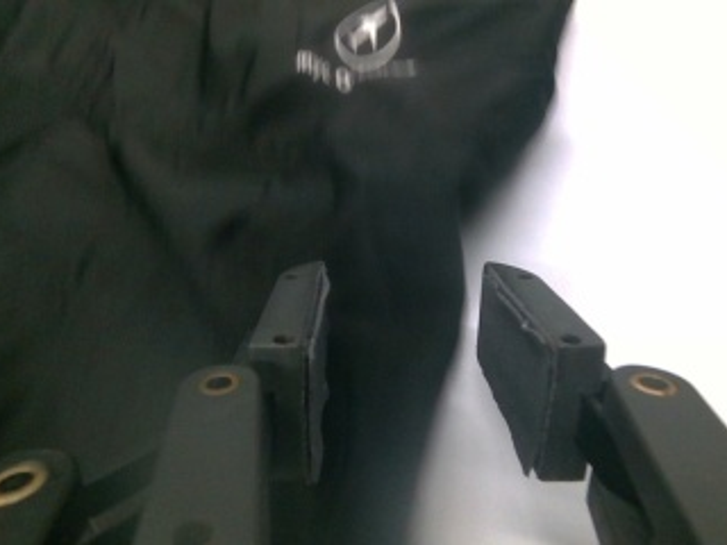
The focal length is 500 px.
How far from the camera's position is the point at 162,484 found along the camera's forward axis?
0.172ft

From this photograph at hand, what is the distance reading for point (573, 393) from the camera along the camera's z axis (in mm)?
70

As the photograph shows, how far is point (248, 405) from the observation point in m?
0.065

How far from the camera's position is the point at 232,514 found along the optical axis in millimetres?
48

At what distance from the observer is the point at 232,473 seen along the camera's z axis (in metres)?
0.053

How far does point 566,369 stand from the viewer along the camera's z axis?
0.227 feet

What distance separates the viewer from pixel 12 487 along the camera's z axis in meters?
0.057

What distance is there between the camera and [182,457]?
56 millimetres

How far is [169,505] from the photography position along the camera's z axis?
0.163 ft
